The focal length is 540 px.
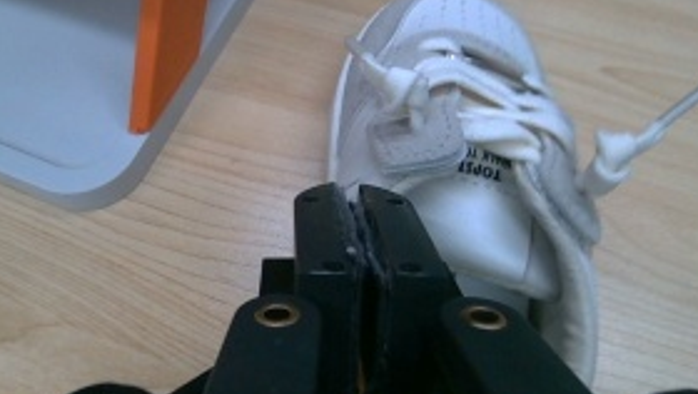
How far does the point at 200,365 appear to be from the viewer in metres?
0.16

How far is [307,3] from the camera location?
223 millimetres

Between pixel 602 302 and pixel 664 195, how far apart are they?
49 millimetres

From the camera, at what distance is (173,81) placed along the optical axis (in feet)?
0.59

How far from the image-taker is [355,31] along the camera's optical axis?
21.9 centimetres

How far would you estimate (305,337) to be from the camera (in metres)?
0.07

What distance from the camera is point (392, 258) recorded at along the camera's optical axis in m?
0.08

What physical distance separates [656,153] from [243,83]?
0.499ft

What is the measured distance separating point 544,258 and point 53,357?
0.455 ft

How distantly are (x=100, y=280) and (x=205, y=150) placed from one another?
56 mm

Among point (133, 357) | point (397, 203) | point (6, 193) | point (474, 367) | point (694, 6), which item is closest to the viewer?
point (474, 367)

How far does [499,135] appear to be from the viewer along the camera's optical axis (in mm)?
106

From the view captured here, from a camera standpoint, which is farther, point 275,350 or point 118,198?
point 118,198

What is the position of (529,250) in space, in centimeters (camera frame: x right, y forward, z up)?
(3.6, 11.2, -1.1)

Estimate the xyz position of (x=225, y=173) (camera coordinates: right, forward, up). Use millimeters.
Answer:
(-43, 186, 8)

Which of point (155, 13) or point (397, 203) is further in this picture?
point (155, 13)

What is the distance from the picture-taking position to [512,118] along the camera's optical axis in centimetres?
10.9

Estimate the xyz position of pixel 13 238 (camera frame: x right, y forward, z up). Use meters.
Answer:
(-0.110, 0.169, -0.013)

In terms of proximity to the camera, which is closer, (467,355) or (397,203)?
(467,355)

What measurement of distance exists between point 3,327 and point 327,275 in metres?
0.13

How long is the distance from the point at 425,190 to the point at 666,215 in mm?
114

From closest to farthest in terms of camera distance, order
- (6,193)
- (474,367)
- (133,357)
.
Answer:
(474,367) → (133,357) → (6,193)

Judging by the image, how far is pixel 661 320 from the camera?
0.17 meters
